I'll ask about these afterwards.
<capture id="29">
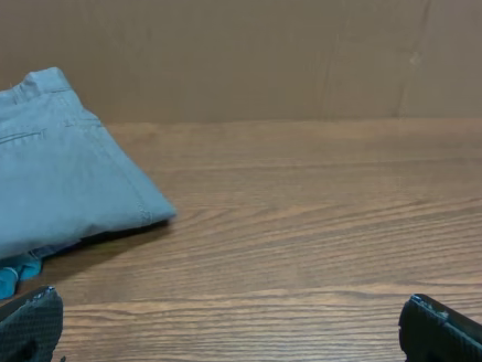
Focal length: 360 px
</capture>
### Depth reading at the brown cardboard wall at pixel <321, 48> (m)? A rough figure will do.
0.57

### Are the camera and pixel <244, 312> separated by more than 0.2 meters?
yes

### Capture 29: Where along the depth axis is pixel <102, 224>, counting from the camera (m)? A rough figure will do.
0.31

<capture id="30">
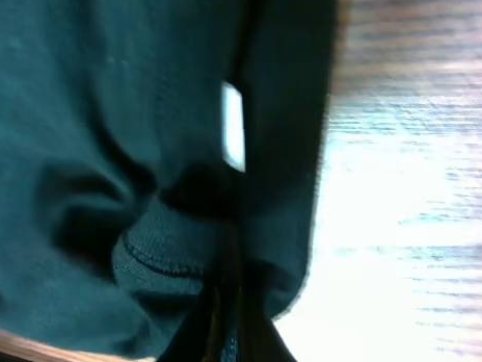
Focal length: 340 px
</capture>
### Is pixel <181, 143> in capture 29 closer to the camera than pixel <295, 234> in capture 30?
no

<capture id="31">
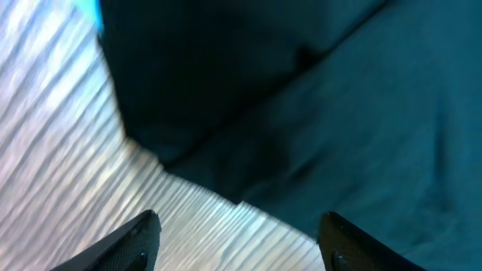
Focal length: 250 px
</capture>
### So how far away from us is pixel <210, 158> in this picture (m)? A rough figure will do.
0.14

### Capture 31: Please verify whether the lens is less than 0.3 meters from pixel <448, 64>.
yes

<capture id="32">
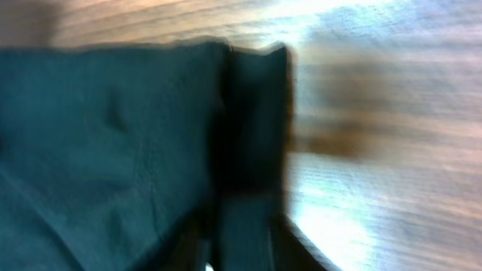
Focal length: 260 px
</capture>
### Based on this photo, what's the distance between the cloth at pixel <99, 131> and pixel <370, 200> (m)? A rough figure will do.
0.15

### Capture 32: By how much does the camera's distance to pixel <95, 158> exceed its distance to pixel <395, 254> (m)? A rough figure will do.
0.03

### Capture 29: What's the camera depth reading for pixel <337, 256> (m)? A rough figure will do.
0.35

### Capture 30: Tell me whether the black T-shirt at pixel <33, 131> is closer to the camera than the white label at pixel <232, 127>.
no

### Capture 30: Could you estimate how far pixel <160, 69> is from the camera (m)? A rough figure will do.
0.12

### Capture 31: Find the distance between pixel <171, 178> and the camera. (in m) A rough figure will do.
0.14

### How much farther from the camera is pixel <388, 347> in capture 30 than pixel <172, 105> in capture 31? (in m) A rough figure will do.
0.04

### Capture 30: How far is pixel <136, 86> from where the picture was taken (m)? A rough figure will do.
0.12

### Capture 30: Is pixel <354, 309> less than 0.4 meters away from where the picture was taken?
yes

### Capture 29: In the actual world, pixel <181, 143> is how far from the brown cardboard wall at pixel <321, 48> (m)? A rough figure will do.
0.27

